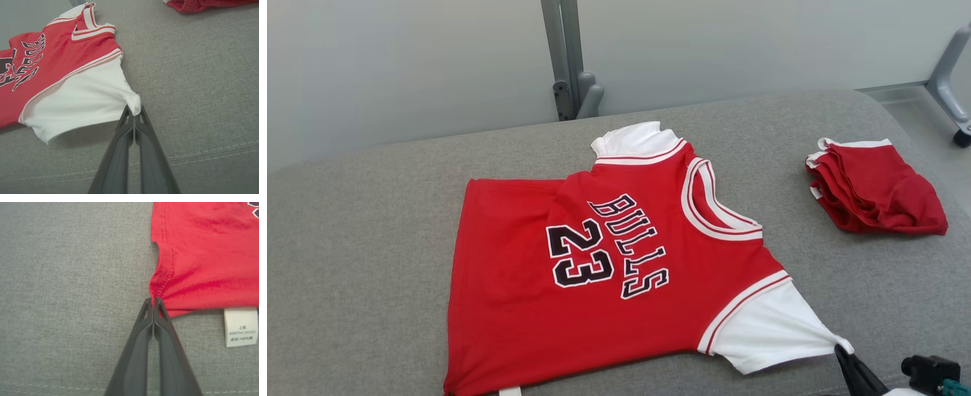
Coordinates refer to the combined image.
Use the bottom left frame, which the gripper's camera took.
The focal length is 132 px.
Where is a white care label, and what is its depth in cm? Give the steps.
Pixel: (241, 326)
Edges: (240, 307), (242, 345)
Apparent size = √((242 − 240)² + (345 − 307)²) = 38 px
Real size ≈ 3.1 cm
Depth = focal length × real size / apparent size = 132 × 3.1 / 38 = 10.8 cm
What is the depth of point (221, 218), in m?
0.154
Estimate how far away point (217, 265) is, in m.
0.127
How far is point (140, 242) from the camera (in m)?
0.141
